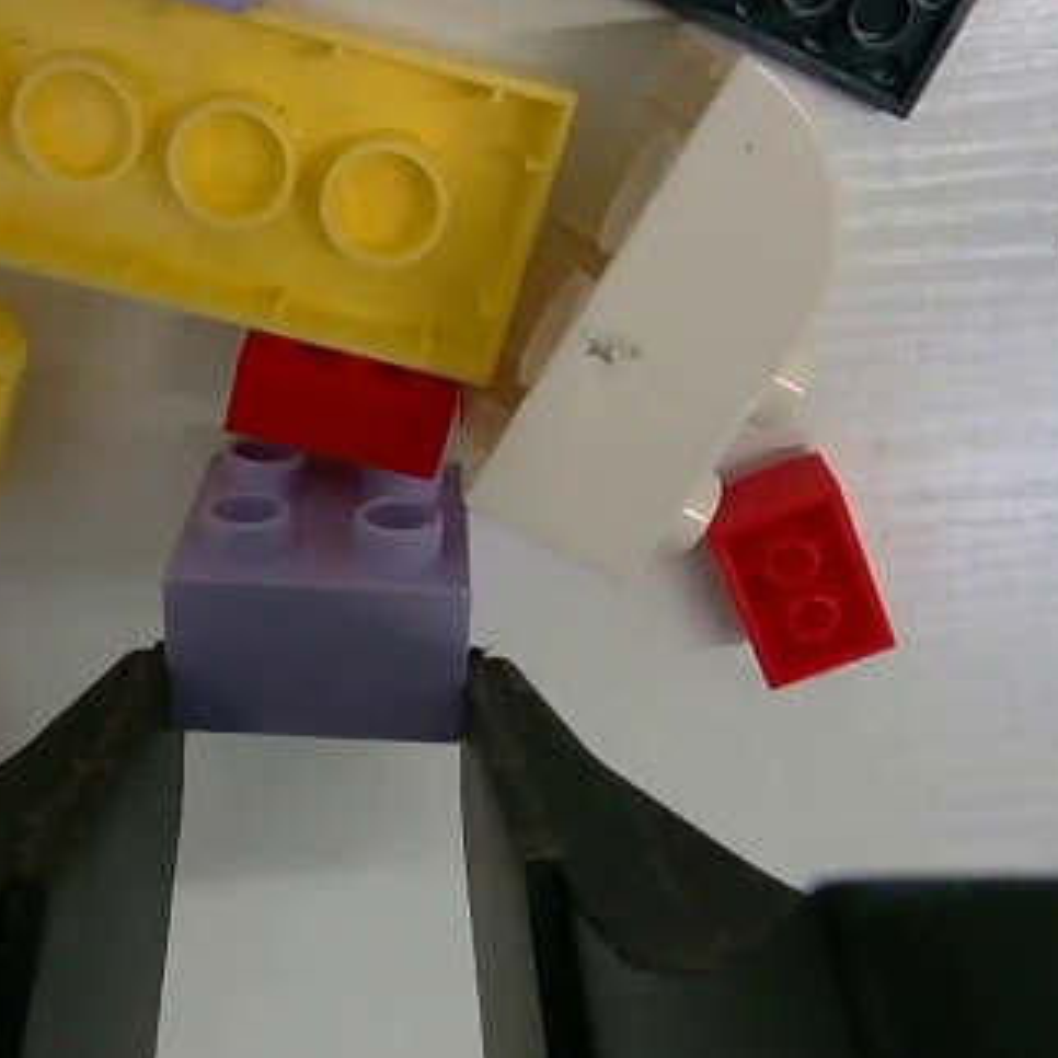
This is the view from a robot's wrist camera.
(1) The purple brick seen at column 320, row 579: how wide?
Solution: 3.0 centimeters
